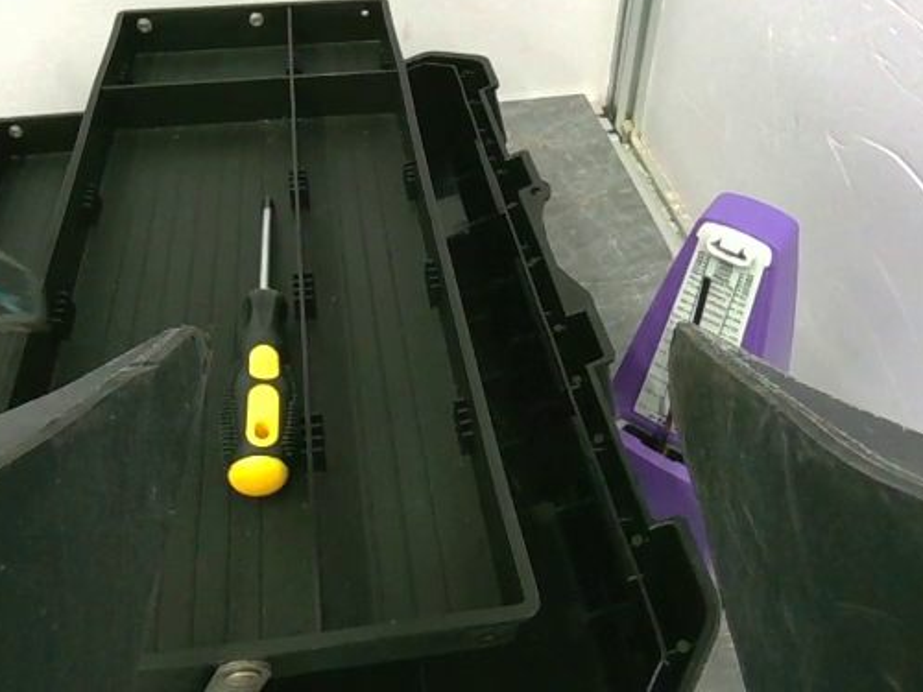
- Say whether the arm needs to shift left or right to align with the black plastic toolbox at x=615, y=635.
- Right!
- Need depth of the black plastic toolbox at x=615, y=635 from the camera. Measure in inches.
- The depth is 11.3 in.
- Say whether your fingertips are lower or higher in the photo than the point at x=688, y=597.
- In the photo, the fingertips appear higher than the point at x=688, y=597.
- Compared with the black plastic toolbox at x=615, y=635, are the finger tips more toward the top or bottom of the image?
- The finger tips are closer to the top edge than the black plastic toolbox at x=615, y=635.
